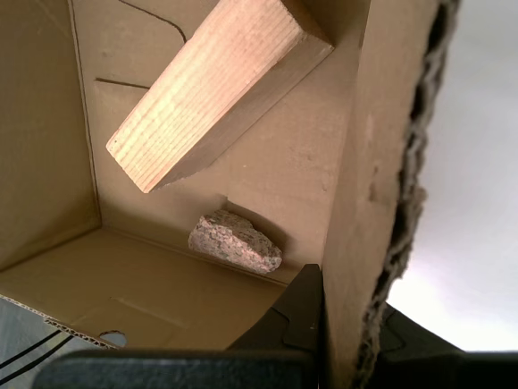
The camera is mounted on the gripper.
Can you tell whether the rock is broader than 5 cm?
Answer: No
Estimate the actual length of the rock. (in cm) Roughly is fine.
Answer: 6 cm
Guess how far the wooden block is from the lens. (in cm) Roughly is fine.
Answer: 15 cm
